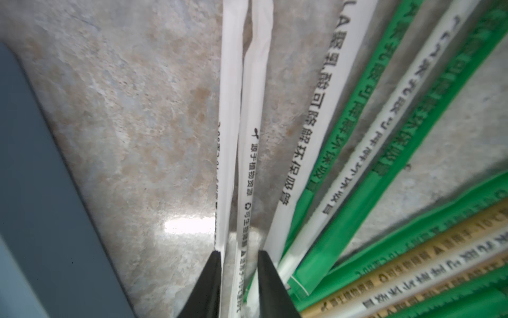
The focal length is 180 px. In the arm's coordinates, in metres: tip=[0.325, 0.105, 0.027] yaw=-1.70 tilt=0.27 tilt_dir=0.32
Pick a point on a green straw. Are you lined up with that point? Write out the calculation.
Green straw: at (397, 153)
Where the gripper would land: (249, 247)
Offset right in the picture ≈ 0.068 m
Offset up in the picture ≈ 0.055 m
Picture right, in the arm's axes = (cos(yaw), sin(yaw)) = (cos(-1.70), sin(-1.70)) = (-0.129, -0.992)
Picture up, in the arm's axes = (-sin(yaw), cos(yaw)) = (0.992, -0.129)
Move = offset right · picture right + offset up · picture up = 0.068 · (-0.129, -0.992) + 0.055 · (0.992, -0.129) = (0.046, -0.075) m
Goal = tip + move = (0.325, 0.105) + (0.046, -0.075) = (0.371, 0.030) m
Length of the move = √(0.046² + (-0.075)²) = 0.088 m
Lined up (within 0.02 m)? 0.088 ≥ 0.02, so no
